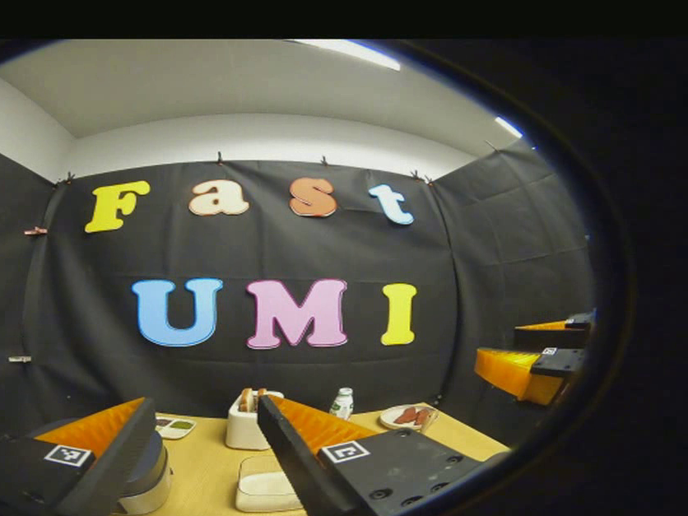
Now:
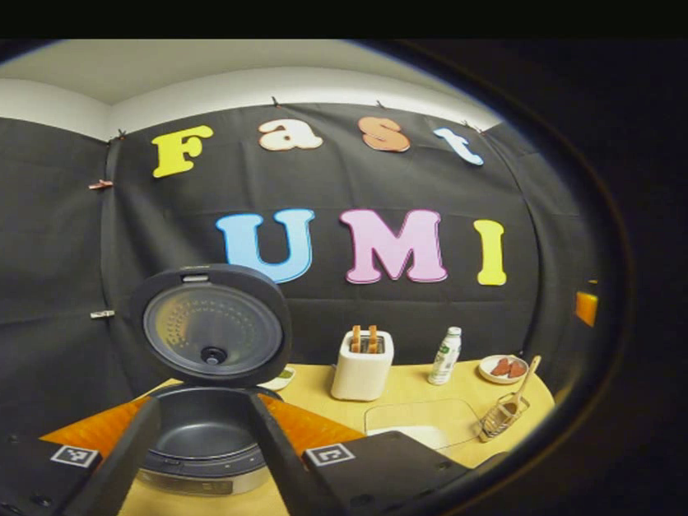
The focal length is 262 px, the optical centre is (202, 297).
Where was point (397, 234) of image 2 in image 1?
[299, 303]
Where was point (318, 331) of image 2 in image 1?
[219, 389]
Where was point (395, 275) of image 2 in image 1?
[294, 341]
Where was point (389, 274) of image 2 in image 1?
[288, 340]
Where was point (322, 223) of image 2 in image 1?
[228, 293]
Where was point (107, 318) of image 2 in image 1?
[24, 363]
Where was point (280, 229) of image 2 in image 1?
[189, 296]
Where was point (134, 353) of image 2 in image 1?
[49, 397]
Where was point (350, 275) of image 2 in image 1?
[251, 341]
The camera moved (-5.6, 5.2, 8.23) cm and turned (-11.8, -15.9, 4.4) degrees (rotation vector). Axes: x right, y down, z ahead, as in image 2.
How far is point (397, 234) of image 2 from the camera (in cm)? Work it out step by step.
In image 1: (299, 303)
Lens distortion: too large to triangulate
Depth by eye ≈ 65.4 cm
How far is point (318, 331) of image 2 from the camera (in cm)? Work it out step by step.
In image 1: (219, 389)
Lens distortion: too large to triangulate
Depth by eye ≈ 81.8 cm
